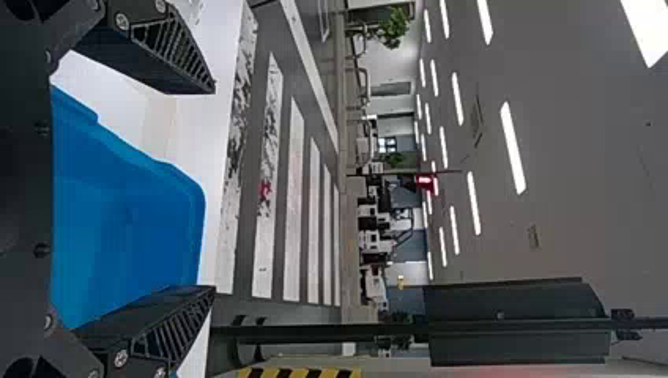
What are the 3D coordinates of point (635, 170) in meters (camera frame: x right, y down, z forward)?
(1.992, -0.113, 2.274)

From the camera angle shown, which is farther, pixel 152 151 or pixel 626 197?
pixel 626 197

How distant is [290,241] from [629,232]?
2744 millimetres

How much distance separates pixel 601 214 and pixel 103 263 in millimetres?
3188

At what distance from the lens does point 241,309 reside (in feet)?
7.526

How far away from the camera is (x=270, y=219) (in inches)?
116.07

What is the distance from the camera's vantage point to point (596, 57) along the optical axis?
266.3 centimetres

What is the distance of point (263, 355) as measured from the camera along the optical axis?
254.1 centimetres

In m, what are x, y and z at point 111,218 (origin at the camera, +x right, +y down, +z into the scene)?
(-0.236, 0.032, 0.352)

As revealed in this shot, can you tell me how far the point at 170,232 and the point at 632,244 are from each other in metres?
2.911

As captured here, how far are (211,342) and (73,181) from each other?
187.0 cm

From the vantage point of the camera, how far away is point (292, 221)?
3.565 m

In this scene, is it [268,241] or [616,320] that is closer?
[616,320]

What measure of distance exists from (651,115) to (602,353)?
165.8cm

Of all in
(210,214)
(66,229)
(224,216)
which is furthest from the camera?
(224,216)

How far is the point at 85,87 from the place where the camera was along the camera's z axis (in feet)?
1.113

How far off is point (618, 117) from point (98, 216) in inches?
122.61

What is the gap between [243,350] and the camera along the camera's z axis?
2235 millimetres

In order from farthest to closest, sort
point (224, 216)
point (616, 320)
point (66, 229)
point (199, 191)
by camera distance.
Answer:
1. point (224, 216)
2. point (616, 320)
3. point (199, 191)
4. point (66, 229)

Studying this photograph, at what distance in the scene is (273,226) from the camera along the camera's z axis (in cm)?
302.5

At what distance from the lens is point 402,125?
6523 millimetres

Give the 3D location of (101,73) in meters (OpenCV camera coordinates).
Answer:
(-0.252, -0.122, 0.360)

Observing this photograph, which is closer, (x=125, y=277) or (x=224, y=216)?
(x=125, y=277)
